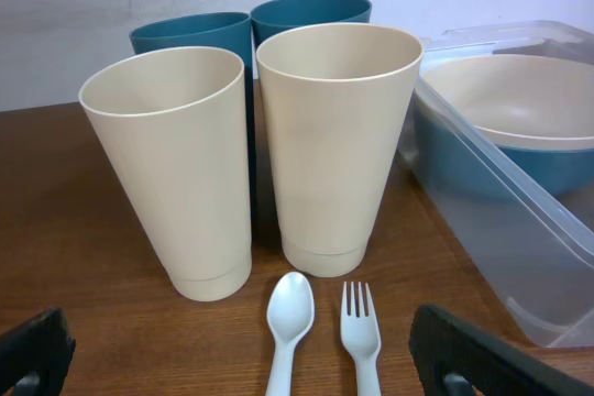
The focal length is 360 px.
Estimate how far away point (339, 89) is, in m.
0.172
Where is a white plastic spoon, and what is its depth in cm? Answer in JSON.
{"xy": [290, 307], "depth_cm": 25.7}
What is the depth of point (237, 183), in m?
0.215
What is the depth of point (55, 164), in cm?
46.2
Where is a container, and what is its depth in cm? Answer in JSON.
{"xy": [523, 230], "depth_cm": 20.7}
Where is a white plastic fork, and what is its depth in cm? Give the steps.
Location: (359, 320)
Edge pixels: (341, 338), (380, 338)
Size in pixels = 380 - 341 = 39 px
True size ≈ 2.5 cm
Depth = focal length × true size / size in pixels = 360 × 2.5 / 39 = 23.1 cm
